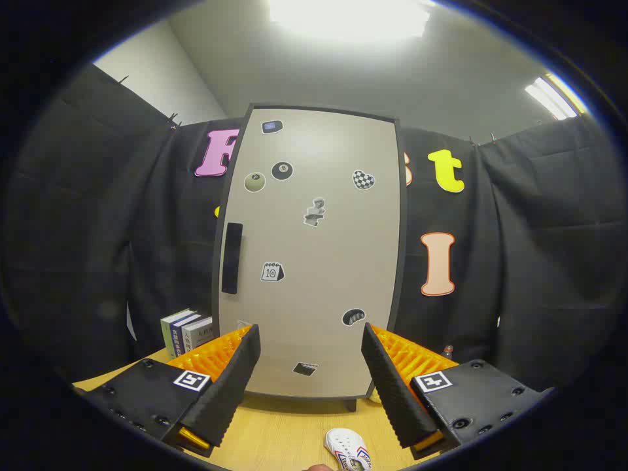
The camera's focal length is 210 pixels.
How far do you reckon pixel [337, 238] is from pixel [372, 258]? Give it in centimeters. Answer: 7.9 centimeters or so.
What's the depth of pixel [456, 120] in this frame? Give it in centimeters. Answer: Looks like 145.5 centimeters.
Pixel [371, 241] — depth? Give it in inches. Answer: Pixel [371, 241] sits about 15.5 inches away.
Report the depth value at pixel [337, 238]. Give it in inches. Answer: That's 15.5 inches.
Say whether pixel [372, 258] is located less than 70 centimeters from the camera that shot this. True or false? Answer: True.
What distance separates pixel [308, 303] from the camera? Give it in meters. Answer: It's about 0.383 meters away.
